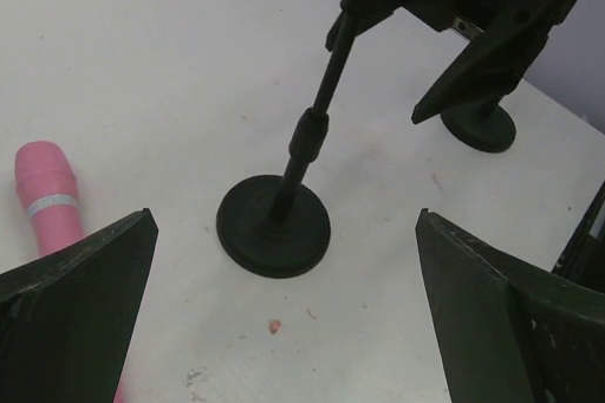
The horizontal offset in the image from the tool tip to the pink microphone located at 45,179 is 20.1 cm left.
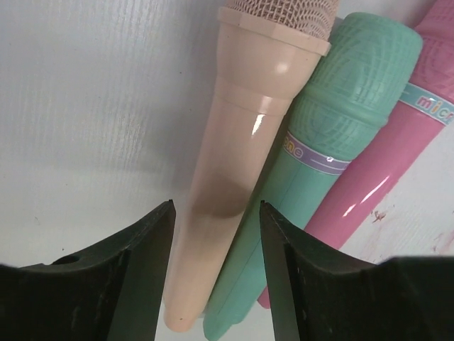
The horizontal offset in the image from the tool tip to the pink microphone located at 423,111 is 10.2 cm right.
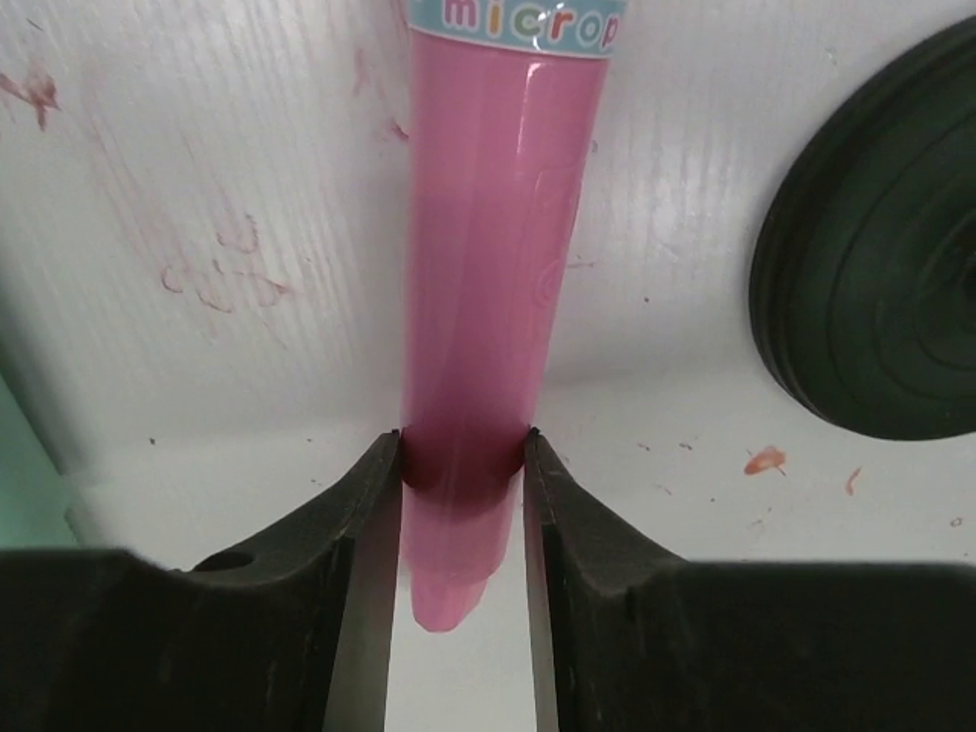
The horizontal offset in the image from the tool tip to the pink microphone located at 507,75 is 0.9 cm right.
